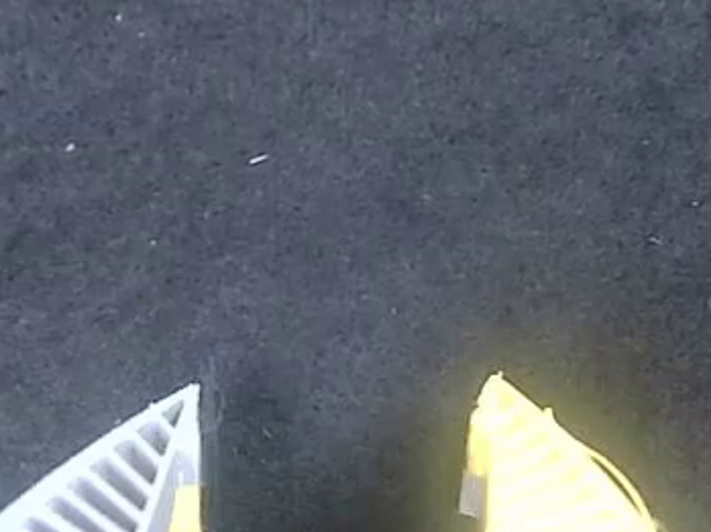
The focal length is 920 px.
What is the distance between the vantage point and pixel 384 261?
0.460 ft

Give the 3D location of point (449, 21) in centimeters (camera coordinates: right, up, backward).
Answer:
(1.4, 3.6, -13.7)

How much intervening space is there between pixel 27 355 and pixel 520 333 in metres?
0.07

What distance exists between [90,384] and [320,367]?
1.35 inches

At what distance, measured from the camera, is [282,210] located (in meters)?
0.14

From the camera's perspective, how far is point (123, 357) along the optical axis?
5.32 inches

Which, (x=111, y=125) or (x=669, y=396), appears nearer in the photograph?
(x=111, y=125)

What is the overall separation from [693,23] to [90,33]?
9.0 centimetres

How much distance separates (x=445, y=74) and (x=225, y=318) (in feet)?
0.16

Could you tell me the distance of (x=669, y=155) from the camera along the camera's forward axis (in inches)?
5.78

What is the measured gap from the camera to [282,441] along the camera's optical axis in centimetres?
14.2

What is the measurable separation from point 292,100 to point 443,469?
6.2 centimetres

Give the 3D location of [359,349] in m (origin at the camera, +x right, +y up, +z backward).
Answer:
(0.001, -0.013, -0.142)

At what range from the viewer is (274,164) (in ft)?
0.44

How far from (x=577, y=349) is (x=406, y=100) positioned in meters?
0.05

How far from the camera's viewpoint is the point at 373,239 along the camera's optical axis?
0.14 m

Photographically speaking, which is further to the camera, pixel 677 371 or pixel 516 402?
pixel 677 371

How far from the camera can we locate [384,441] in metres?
0.14

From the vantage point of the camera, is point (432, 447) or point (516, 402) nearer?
point (516, 402)

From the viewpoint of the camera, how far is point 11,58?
0.13 m

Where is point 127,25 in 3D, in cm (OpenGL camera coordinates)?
(-3.2, 3.4, -12.9)
